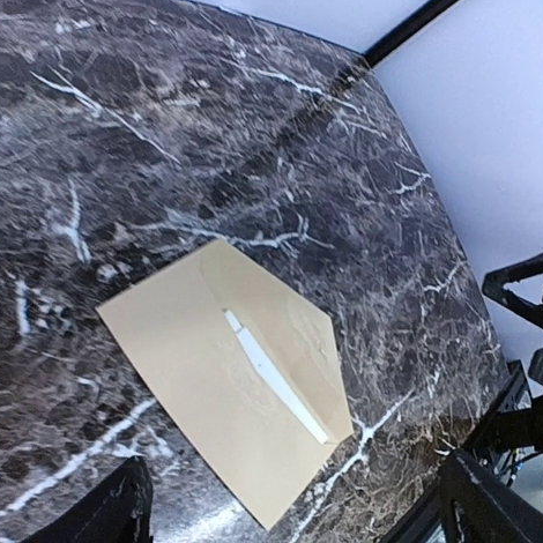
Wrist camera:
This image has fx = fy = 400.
Q1. In the approach direction, what's the distance between the fingertips and the envelope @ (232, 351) (mm)? Leave out the unit.
A1. 194

Q2. Is the envelope sitting left or right of the fingertips?
A2. left

